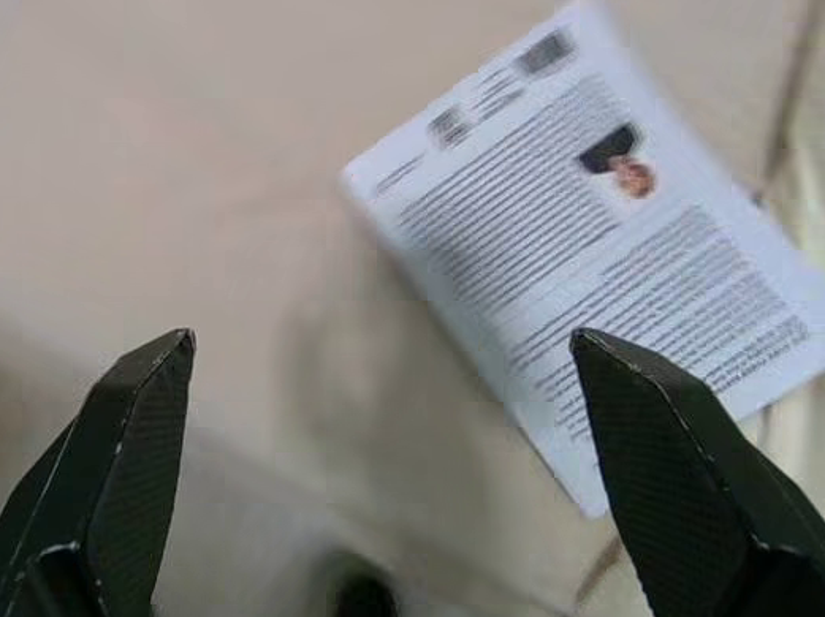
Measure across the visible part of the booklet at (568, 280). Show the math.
Real span ≈ 12.1 cm
Opposite edges: (469, 354), (721, 168)
Span in pixels = sqrt((721 - 469)^2 + (354 - 168)^2) = 313 px
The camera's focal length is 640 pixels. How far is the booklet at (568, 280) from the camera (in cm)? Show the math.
Distance = focal length * real span / span in pixels = 640 * 12.1 / 313 = 24.7 cm
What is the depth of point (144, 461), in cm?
8.2
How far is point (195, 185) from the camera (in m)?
0.26
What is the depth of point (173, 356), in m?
0.10
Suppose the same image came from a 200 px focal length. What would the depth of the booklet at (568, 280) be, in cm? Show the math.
Distance = focal length * real span / span in pixels = 200 * 12.1 / 313 = 7.7 cm
